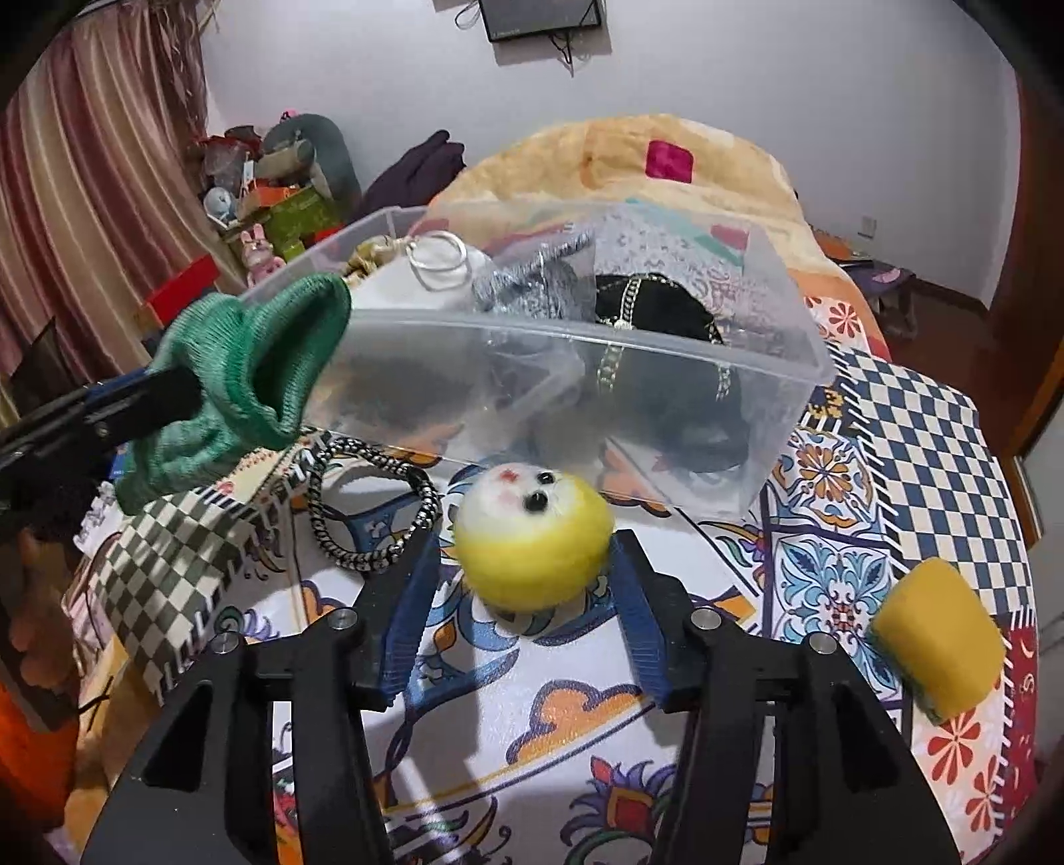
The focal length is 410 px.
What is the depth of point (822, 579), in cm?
11.5
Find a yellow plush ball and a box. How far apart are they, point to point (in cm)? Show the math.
Yellow plush ball: pixel (532, 538), depth ≈ 10.6 cm
Box: pixel (784, 379), depth ≈ 9.1 cm
Difference across the image ≈ 7.8 cm
Depth difference = 10.6 − 9.1 = 1.5 cm
Total distance = √(difference across the image² + depth difference²) = √(7.8² + 1.5²) = 7.9 cm
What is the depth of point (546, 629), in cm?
12.3
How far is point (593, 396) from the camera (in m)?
0.122
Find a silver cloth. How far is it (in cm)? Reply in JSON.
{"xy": [532, 279], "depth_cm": 14.4}
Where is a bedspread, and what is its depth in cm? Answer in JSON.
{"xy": [571, 725], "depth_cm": 9.9}
